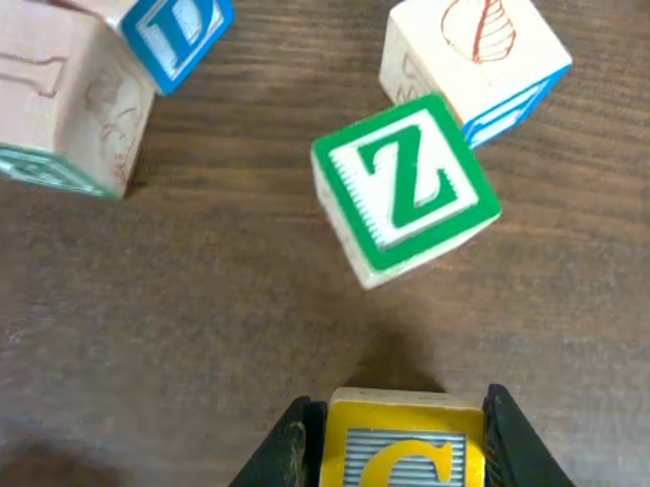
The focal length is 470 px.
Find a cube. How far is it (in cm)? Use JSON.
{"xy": [476, 50], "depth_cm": 10.1}
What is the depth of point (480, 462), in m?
0.082
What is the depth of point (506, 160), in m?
0.131
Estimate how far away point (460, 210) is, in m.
0.095
